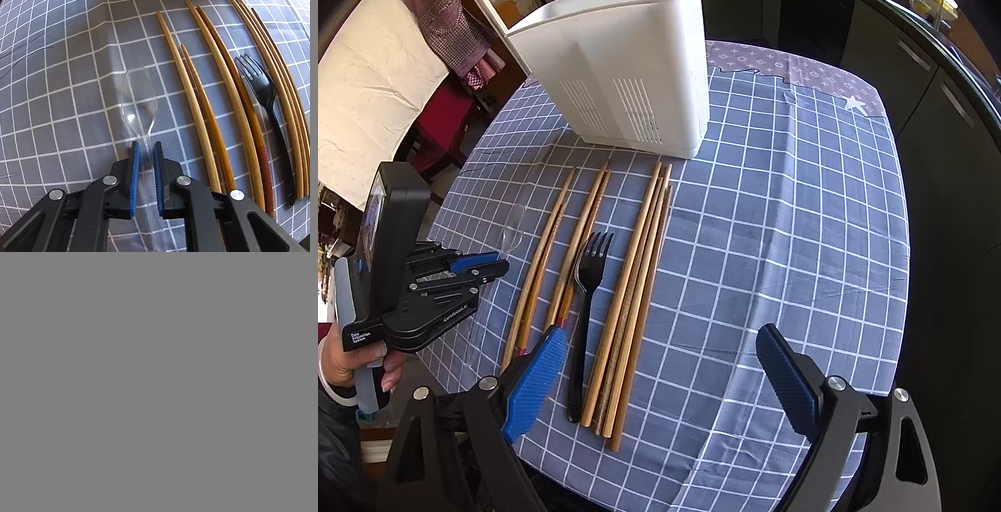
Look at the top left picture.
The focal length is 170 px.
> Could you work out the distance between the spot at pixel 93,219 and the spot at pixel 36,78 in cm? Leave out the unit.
14.8
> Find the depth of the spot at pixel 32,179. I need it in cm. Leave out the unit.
13.1
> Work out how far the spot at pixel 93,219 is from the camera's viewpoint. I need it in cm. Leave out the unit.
5.6
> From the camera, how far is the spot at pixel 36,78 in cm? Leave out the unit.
13.7
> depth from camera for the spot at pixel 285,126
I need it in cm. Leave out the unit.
13.3
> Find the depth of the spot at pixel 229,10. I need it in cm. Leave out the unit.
14.0
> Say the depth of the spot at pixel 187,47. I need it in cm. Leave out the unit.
13.7
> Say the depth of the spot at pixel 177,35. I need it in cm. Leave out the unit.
13.8
